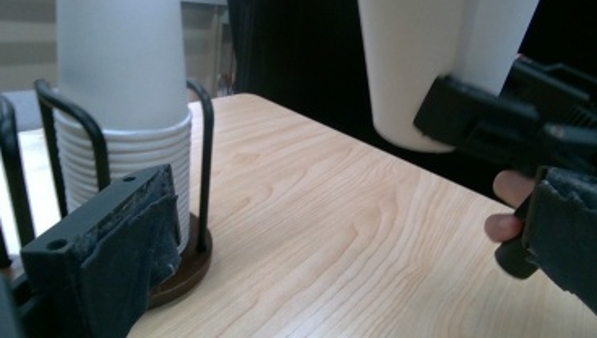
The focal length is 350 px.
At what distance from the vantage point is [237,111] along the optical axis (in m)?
0.57

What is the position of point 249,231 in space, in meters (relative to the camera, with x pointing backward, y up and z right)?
(-0.316, -0.056, -0.044)

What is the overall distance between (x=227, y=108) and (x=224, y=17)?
1.34 metres

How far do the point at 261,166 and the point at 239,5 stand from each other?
120.1cm

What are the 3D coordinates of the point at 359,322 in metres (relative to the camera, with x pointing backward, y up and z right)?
(-0.246, -0.109, 0.043)

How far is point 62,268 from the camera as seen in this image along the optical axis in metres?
0.06

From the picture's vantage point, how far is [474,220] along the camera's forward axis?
0.40 metres

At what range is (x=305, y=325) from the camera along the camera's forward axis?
0.778ft

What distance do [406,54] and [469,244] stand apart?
11.25 inches

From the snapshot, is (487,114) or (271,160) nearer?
(487,114)

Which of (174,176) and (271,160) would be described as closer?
(174,176)

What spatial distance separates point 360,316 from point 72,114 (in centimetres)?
21.7

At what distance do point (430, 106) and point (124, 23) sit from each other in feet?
0.49

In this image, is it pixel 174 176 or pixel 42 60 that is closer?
pixel 174 176

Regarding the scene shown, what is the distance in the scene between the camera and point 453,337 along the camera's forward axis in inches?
9.70

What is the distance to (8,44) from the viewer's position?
3.963ft

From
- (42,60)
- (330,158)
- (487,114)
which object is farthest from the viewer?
(42,60)

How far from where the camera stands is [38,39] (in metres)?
1.26

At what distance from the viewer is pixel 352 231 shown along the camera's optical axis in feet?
1.12

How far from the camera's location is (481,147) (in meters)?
0.13

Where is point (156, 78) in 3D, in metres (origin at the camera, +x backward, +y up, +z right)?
(-0.193, 0.049, -0.076)

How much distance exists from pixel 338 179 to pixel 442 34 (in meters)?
0.31

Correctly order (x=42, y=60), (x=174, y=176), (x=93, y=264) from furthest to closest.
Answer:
(x=42, y=60), (x=174, y=176), (x=93, y=264)
